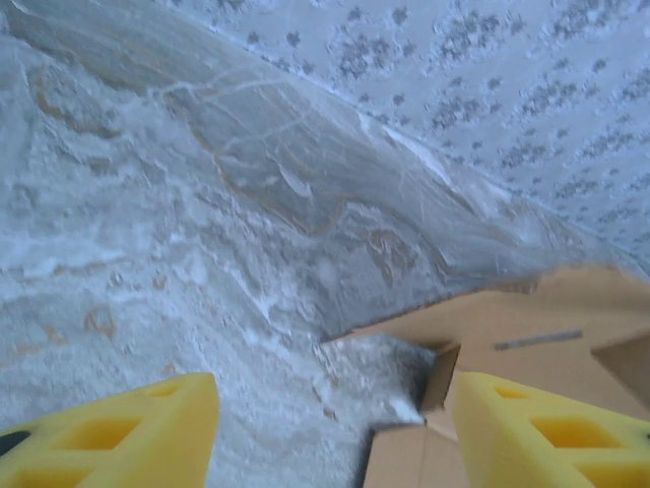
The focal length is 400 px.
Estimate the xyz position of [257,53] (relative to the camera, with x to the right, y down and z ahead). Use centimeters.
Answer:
(-6.2, -16.3, 33.8)

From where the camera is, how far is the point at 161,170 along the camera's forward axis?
0.779ft

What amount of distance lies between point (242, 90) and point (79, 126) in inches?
4.61

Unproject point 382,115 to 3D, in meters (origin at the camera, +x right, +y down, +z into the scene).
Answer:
(0.053, -0.131, 0.404)

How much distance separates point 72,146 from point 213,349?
133 millimetres

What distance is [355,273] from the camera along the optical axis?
0.965ft

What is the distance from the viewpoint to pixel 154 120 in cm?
24.6

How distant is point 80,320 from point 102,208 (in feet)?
0.196

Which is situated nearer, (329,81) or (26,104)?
(26,104)

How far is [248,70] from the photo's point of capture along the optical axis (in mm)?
306

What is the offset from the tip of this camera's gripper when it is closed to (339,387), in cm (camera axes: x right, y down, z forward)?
(0.5, 5.6, 16.0)

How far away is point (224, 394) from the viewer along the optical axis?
0.212m

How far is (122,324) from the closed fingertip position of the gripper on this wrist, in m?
0.147

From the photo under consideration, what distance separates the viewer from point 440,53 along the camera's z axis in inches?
13.22

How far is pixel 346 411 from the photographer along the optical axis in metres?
0.250

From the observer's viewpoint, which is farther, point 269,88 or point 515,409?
point 269,88

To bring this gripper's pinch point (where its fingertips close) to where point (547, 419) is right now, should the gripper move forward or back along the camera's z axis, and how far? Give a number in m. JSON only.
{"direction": "back", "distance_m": 0.024}

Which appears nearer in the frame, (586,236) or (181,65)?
(181,65)

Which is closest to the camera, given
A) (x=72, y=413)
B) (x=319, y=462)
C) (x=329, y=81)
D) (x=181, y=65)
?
(x=72, y=413)

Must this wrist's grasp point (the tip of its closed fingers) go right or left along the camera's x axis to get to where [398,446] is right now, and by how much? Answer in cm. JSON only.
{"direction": "right", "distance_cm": 4.4}

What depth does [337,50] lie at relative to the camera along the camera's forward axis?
13.20 inches

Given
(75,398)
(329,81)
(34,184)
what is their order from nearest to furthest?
(75,398) < (34,184) < (329,81)

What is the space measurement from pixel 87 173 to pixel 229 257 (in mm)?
88

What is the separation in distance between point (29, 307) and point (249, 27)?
25.6 cm

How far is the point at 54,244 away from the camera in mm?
192

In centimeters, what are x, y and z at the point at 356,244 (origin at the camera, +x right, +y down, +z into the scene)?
(2.1, 0.0, 30.6)

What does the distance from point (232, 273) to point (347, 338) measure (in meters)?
0.090
